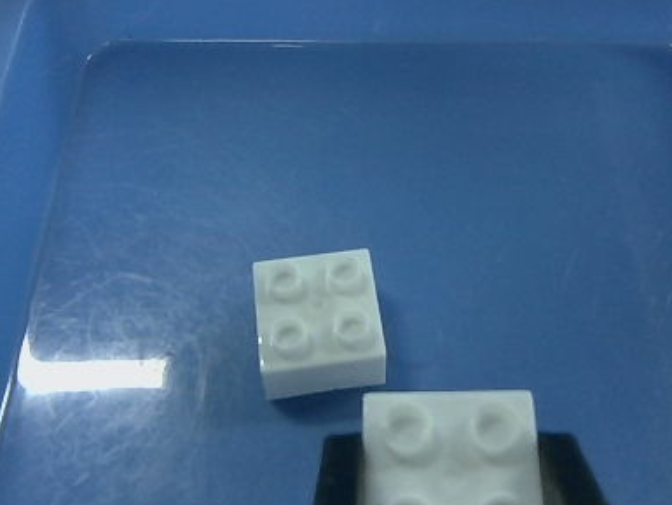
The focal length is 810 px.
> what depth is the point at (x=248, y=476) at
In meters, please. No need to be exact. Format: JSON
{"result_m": 0.21}
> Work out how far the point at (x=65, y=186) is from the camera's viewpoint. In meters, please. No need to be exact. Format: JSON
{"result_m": 0.26}
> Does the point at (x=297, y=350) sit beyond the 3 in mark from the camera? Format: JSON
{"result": true}
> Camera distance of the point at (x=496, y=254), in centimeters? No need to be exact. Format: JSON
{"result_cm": 24}
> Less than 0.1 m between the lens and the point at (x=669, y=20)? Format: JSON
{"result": false}
